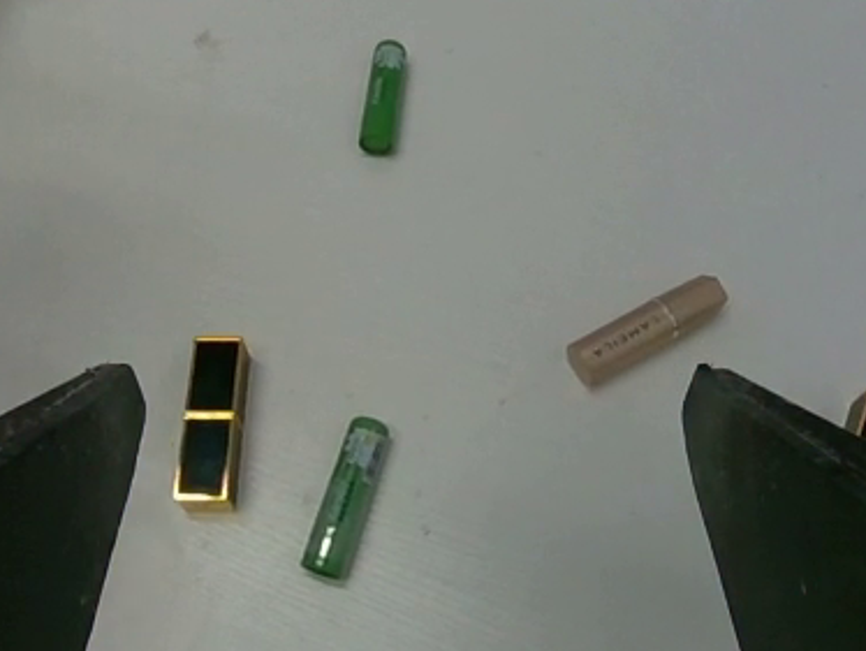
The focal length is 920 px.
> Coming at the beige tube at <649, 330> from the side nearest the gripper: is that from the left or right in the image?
left
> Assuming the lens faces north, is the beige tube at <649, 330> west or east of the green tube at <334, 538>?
east
